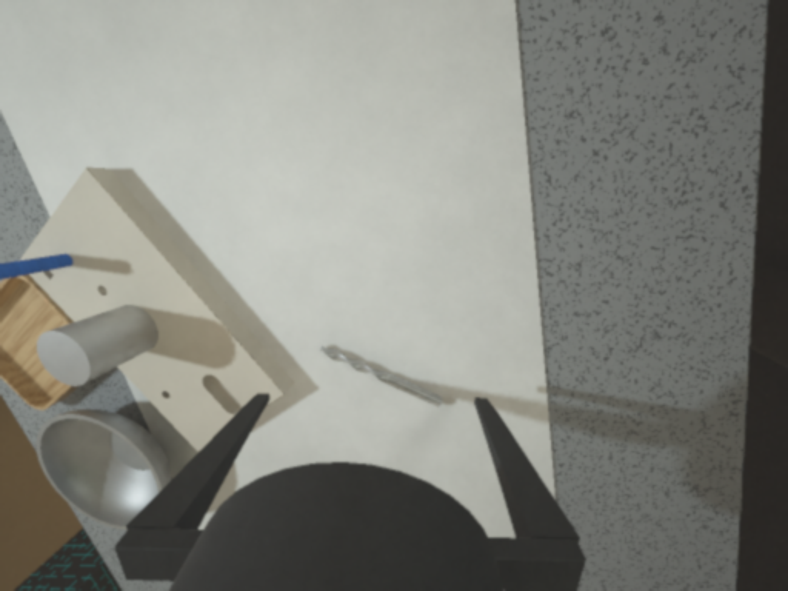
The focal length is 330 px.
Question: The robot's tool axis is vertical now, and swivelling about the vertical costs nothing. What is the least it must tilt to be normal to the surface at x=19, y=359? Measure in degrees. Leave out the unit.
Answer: 1

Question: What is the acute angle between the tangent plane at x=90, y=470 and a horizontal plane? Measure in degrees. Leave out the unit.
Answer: 39

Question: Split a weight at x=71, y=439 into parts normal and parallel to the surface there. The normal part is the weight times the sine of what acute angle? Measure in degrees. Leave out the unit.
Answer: 48

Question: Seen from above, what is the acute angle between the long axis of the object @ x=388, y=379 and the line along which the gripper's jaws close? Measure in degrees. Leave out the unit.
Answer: 21

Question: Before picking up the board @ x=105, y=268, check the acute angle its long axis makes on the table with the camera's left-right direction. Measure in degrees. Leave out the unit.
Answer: 52

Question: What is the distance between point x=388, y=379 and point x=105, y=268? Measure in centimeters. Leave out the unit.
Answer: 17.8

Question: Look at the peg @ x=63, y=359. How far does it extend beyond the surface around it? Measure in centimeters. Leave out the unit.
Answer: 4.0

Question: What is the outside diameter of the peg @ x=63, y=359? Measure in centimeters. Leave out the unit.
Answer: 3.1

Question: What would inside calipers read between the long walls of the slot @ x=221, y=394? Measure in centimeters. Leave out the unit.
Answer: 1.3

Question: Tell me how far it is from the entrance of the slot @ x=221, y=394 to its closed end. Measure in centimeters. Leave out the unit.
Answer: 0.6

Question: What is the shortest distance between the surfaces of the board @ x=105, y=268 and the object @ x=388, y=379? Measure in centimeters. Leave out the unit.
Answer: 3.1

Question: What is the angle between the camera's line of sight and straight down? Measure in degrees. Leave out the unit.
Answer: 20

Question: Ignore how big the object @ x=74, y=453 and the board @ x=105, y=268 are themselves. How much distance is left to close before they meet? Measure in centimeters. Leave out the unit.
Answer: 1.8

